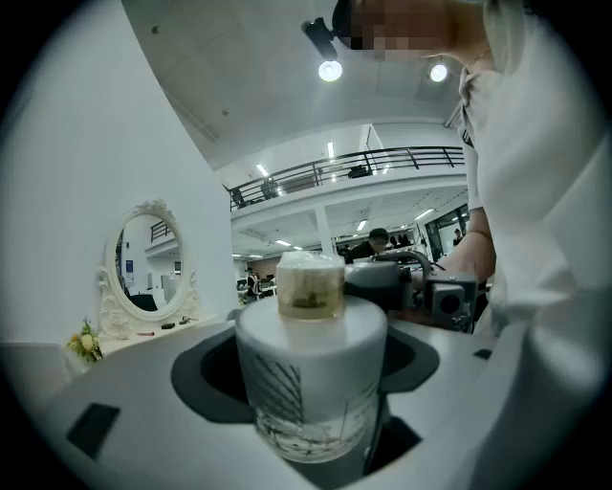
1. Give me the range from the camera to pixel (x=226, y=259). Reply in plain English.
The distance from the camera to pixel (x=226, y=259) is 125 cm.
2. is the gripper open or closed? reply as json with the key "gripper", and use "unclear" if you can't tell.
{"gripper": "unclear"}
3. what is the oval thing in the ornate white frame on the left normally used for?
it's a mirror, used for looking at your reflection.
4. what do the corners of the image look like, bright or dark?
dark, nearly black
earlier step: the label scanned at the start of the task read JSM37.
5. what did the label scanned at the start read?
it read JSM37
